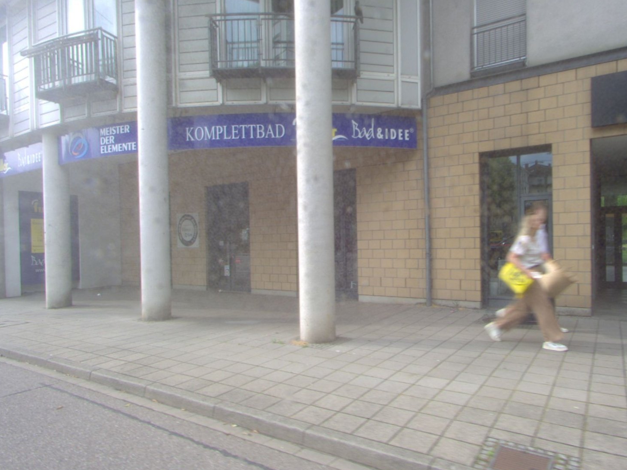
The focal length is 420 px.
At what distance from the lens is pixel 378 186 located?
936 cm

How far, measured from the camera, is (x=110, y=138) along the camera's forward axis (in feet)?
30.6

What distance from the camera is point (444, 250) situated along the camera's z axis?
845 centimetres

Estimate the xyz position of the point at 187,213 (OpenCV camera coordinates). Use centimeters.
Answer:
(-381, -64, 1327)

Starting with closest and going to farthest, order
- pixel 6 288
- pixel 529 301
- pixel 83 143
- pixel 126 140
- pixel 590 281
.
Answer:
pixel 529 301 → pixel 590 281 → pixel 126 140 → pixel 83 143 → pixel 6 288

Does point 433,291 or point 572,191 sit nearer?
point 572,191

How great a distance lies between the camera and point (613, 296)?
9.29m

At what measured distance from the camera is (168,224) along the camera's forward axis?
26.8ft

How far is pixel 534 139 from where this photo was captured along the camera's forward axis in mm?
7415

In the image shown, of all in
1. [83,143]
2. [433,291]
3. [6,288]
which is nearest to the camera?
[433,291]

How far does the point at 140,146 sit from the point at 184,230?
5.47 meters

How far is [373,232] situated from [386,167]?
141 centimetres

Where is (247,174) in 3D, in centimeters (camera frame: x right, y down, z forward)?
(-177, -158, 1176)

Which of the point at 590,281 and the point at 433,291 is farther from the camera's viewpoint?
the point at 433,291

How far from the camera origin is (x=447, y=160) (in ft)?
27.5

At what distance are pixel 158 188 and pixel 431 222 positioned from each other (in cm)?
531

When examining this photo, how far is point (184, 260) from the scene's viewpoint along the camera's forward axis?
1340cm

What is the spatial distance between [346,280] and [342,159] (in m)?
2.80

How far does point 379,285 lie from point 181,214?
7.07 meters

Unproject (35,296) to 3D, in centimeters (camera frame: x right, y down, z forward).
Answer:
(-775, 166, 1257)

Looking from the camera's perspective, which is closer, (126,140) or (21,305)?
(126,140)

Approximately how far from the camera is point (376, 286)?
30.7 feet

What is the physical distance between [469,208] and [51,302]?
9.47m
